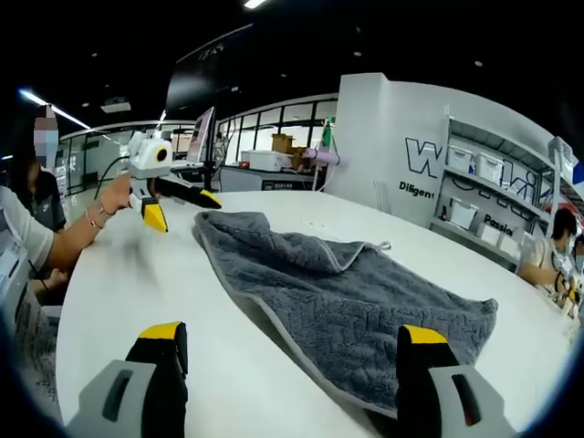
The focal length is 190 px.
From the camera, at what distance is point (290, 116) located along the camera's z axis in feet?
11.349

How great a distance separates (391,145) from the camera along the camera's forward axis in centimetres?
205.2

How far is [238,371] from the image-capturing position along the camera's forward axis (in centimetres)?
13.3

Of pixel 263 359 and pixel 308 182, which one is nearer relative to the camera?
pixel 263 359

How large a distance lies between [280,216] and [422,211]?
6.893 ft

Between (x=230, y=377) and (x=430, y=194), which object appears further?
(x=430, y=194)

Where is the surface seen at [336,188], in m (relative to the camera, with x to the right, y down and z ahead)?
(0.630, -0.687, 2.750)

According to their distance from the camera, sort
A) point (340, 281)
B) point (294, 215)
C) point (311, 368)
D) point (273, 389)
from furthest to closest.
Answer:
point (294, 215), point (340, 281), point (311, 368), point (273, 389)

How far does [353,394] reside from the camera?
0.384 ft

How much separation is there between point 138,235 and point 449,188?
8.442ft

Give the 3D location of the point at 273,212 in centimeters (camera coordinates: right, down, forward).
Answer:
(-6.5, -7.1, 60.4)

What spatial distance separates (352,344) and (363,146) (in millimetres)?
2685

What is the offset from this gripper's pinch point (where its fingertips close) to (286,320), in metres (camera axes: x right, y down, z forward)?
(-0.019, 0.038, 0.066)

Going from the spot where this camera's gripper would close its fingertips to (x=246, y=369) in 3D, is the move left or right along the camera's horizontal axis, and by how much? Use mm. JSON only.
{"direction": "left", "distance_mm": 53}

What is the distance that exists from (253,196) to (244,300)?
627mm

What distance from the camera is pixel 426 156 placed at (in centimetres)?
176.3

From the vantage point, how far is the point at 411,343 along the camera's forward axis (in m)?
0.070

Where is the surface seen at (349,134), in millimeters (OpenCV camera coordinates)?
(811, -1449, 2425)

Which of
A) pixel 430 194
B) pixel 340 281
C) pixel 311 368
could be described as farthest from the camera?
pixel 430 194

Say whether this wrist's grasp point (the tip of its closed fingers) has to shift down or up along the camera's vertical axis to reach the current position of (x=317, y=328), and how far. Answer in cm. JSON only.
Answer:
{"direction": "down", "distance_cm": 4.6}

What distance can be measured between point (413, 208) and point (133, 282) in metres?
2.506

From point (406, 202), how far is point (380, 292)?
7.378 ft

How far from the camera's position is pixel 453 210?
5.187ft

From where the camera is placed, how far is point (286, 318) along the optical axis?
19.7 centimetres

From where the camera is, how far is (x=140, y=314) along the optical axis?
156mm

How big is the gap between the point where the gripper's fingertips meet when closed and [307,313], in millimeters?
88

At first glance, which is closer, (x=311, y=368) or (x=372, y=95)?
(x=311, y=368)
